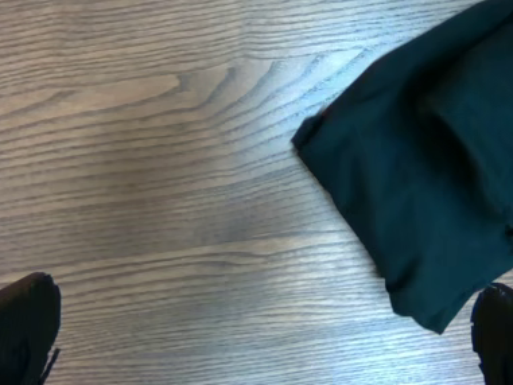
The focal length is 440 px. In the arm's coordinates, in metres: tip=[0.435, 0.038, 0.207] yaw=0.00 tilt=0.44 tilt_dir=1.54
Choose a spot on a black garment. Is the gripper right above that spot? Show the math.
Black garment: at (497, 137)
Spot straight below the gripper: (264, 187)
Error right in the picture ≈ 0.114 m
Error up in the picture ≈ 0.036 m
Picture right, in the arm's axes = (cos(yaw), sin(yaw)) = (cos(0.00), sin(0.00)) = (1.000, 0.000)
Picture up, in the arm's axes = (-sin(yaw), cos(yaw)) = (0.000, 1.000)
Move = error right · picture right + error up · picture up = 0.114 · (1.000, 0.000) + 0.036 · (0.000, 1.000) = (0.114, 0.036) m
Target = tip + move = (0.435, 0.038) + (0.114, 0.036) = (0.549, 0.074) m
Length of the move = √(0.114² + 0.036²) = 0.120 m
Lined up (within 0.02 m)? 0.120 ≥ 0.02, so no
